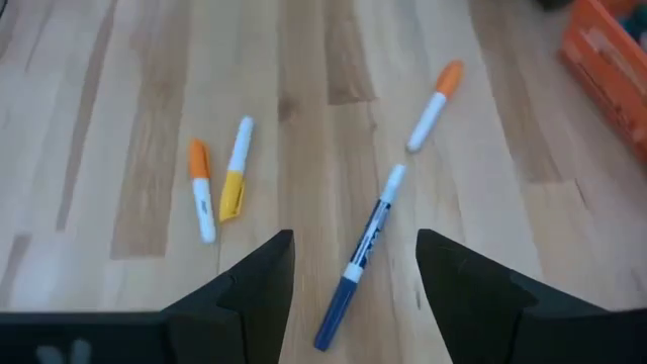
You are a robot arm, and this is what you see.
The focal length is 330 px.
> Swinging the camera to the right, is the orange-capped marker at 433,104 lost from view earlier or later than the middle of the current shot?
later
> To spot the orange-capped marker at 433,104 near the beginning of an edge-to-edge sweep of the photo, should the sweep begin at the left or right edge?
right
